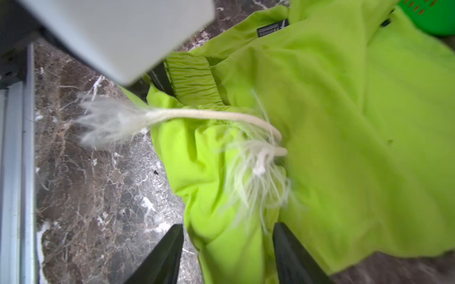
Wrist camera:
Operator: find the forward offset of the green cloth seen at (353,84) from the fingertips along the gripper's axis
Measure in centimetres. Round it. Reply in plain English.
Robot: Moving straight along its axis, the tool tip reaches the level of the green cloth seen at (353,84) after 10cm.
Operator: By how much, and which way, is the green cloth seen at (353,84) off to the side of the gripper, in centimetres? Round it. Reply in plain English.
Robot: The left-right offset of the green cloth seen at (353,84) with respect to the end effector is 12cm right.
